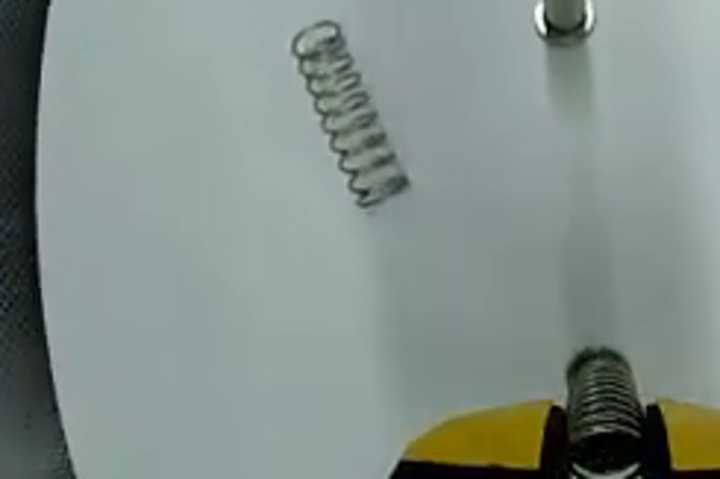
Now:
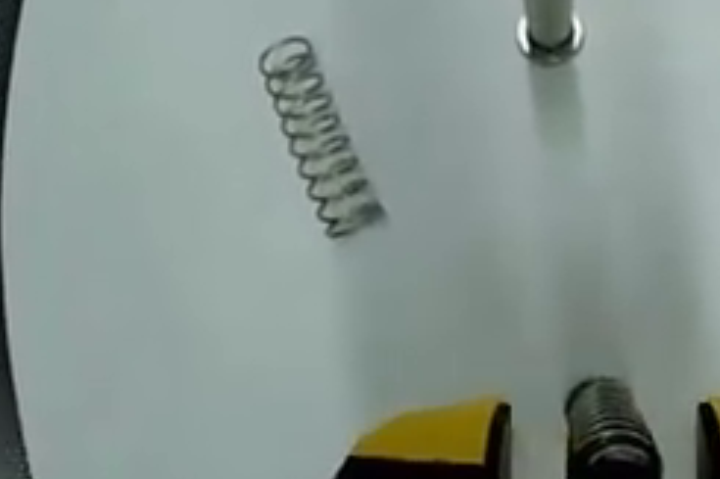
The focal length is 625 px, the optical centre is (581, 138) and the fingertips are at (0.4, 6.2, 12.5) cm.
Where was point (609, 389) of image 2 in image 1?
[608, 366]
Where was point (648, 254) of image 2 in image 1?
[658, 228]
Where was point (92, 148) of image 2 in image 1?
[127, 129]
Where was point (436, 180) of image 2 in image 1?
[460, 154]
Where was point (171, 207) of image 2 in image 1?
[207, 182]
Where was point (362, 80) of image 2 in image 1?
[388, 61]
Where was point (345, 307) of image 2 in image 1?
[374, 276]
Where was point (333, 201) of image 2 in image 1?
[364, 173]
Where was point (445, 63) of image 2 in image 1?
[466, 44]
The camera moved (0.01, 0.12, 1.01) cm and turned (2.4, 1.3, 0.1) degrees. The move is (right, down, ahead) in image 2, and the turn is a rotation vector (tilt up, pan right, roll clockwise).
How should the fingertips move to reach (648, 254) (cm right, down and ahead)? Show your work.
Same point in image 1: (658, 228)
Lens distortion: small
Without the rotation = (658, 228) rotated by (-2.4, -1.3, -0.1) degrees = (644, 255)
Parallax in x = 644 - 648 = -4 px, too small to triangulate
Depth by eye ≈ 14.8 cm
Right of the camera = (x - centre x) · depth / focal length = (648 - 581) · 14.8 / 625 = 1.6 cm
Down from the camera = (y - centre y) · depth / focal length = (254 - 138) · 14.8 / 625 = 2.7 cm
Offset = (right, down, depth) - fingertips = (1.6, 2.7, 14.8) - (0.4, 6.2, 12.5) = (1.2, -3.5, 2.3) cm
Is that point where the fingertips would close? no
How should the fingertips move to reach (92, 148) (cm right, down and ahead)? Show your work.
Same point in image 1: (127, 129)
Lens distortion: too large to triangulate
Depth by eye ≈ 15.1 cm
Right of the camera ≈ -15.3 cm
Down from the camera ≈ 0.3 cm
Offset = (right, down, depth) - fingertips = (-15.3, 0.3, 15.1) - (0.4, 6.2, 12.5) = (-15.7, -5.9, 2.6) cm
Is that point where the fingertips would close? no
